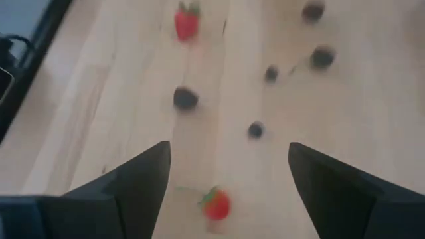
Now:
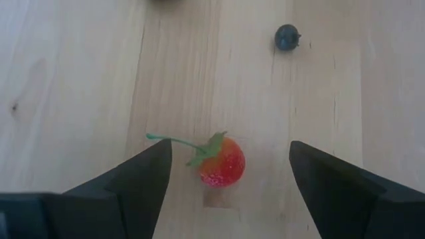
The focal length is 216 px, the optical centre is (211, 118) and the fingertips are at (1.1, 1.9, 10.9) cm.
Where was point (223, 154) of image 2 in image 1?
[216, 199]
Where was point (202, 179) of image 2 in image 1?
[204, 214]
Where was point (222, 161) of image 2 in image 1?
[216, 204]
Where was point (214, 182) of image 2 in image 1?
[212, 216]
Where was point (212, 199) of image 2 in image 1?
[213, 228]
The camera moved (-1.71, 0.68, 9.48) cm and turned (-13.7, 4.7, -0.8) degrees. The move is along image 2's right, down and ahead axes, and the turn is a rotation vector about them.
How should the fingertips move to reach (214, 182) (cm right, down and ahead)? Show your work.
In image 1: (212, 216)
Lens distortion: small
Corrected for the turn = (212, 216) rotated by (13.7, -4.7, 0.8) degrees = (194, 159)
Parallax in y = 159 - 182 = -23 px
Pixels from centre = 159 - 118 = 41 px
Depth = (focal length · move down - pixels from centre · move ahead) / parallax = (216 · 0.68 - 41 · 9.48) / (-23) = (146.88 - 388.68) / (-23) = -241.8 / (-23) = 10.5 cm
Right of the camera = (x - centre x) · depth / focal length = (214 - 211) · 10.5 / 216 = 0.1 cm
Down from the camera = (y - centre y) · depth / focal length = (182 - 118) · 10.5 / 216 = 3.1 cm
Offset = (right, down, depth) - fingertips = (0.1, 3.1, 10.5) - (1.1, 1.9, 10.9) = (-1.0, 1.2, -0.4) cm
Would closing now pinch that exact spot? maybe
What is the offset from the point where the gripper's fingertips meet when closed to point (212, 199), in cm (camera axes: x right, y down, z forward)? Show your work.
In image 1: (213, 228)
Lens distortion: small, but there's too little parallax to triangulate reliably
Estimated depth ≈ 11.6 cm
Right of the camera = (x - centre x) · depth / focal length = (212 - 211) · 11.6 / 216 = 0.1 cm
Down from the camera = (y - centre y) · depth / focal length = (199 - 118) · 11.6 / 216 = 4.4 cm
Offset = (right, down, depth) - fingertips = (0.1, 4.4, 11.6) - (1.1, 1.9, 10.9) = (-1.0, 2.5, 0.7) cm
Would closing now pinch that exact spot? no
